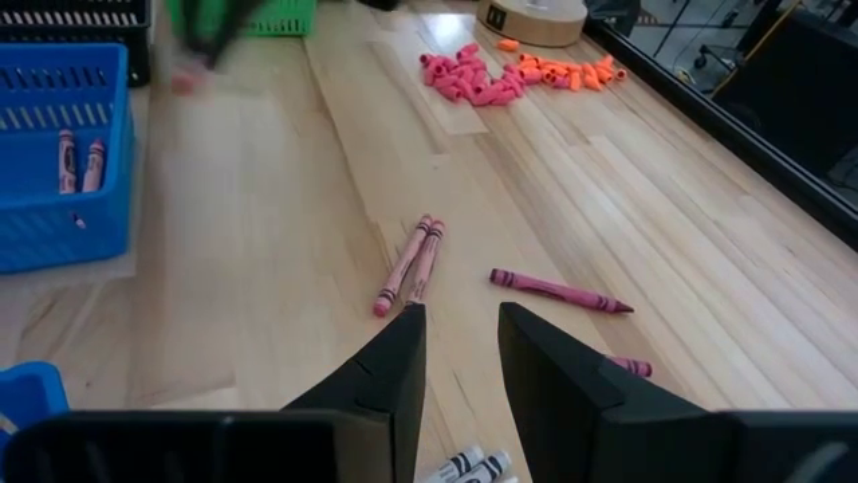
Q1. If you pull the blue tray @ <63, 91> toward the centre of the photo, on which side of it are you, right or left? Answer in JSON.
A1. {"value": "right"}

Q2. If the image centre were the origin and the x-axis pointed right, would the blue tray @ <63, 91>'s x value be positive or negative? Answer in JSON.
A2. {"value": "negative"}

